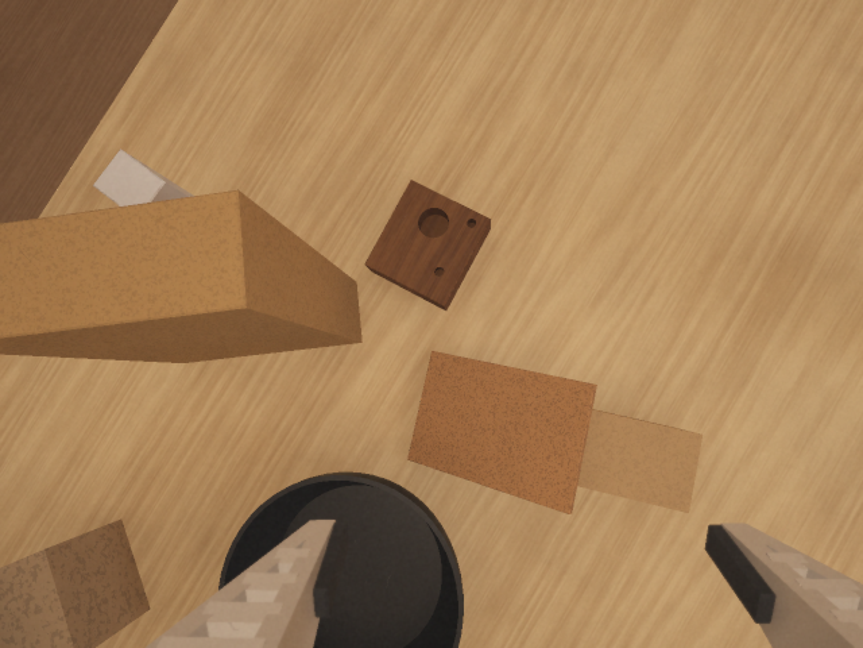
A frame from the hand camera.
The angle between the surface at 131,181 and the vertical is 90 degrees.
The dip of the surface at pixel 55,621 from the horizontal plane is 0 degrees.
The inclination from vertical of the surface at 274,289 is 0 degrees.
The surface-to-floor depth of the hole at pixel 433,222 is 1.5 centimetres.
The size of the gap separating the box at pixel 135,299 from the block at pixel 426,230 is 1.3 centimetres.
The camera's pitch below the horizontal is 82 degrees.
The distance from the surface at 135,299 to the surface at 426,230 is 21.0 centimetres.
